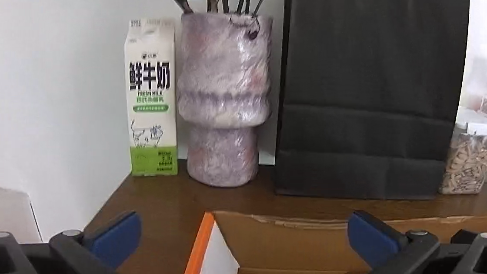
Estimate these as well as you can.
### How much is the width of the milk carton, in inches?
2.8 inches

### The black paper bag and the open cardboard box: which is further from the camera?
The black paper bag

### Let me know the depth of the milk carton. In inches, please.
17.7 inches

